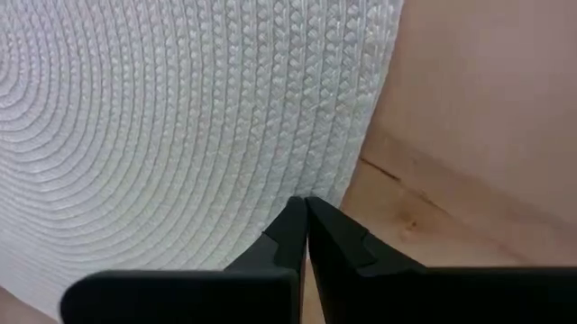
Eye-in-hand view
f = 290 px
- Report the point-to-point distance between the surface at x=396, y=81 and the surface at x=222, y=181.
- 7.3 cm
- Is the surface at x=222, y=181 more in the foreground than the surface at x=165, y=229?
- Yep
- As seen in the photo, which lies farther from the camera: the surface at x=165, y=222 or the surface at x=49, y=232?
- The surface at x=49, y=232
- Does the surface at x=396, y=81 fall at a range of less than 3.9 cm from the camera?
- Nope
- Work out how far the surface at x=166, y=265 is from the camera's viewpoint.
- 14.4 cm
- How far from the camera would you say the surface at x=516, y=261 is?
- 8.5 cm
